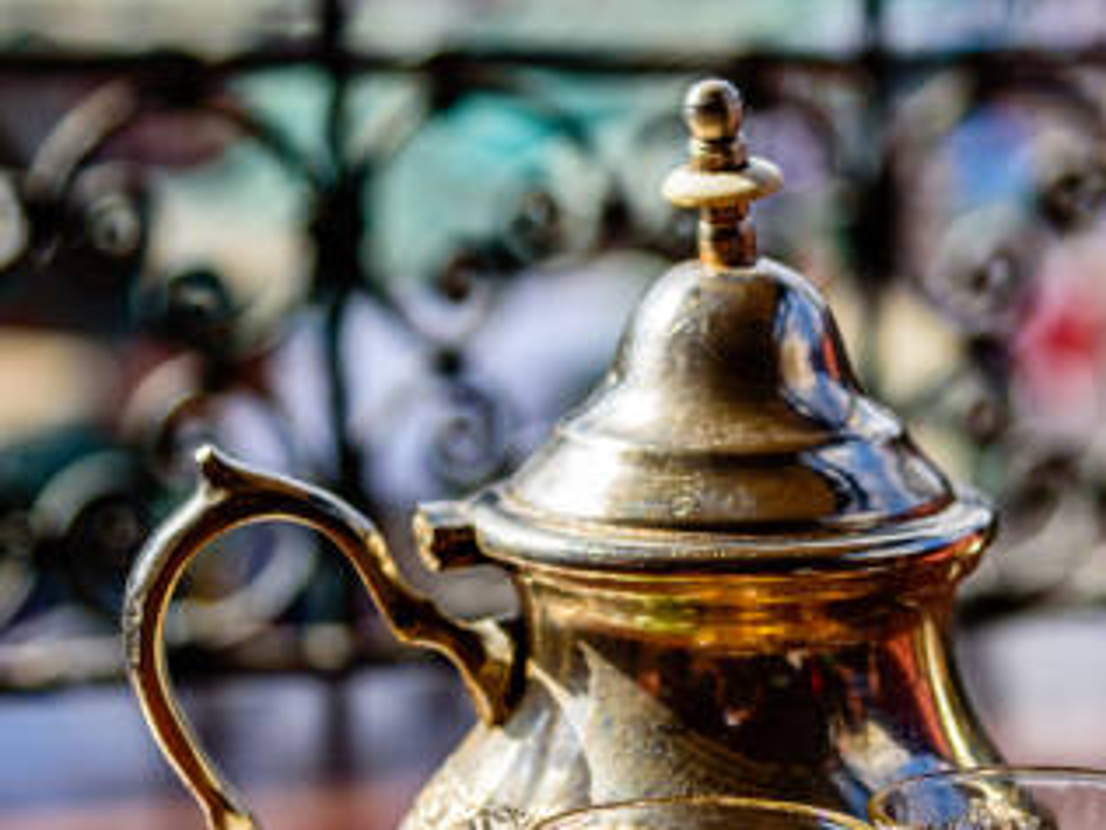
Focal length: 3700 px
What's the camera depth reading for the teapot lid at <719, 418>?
Roughly 24.0 in.
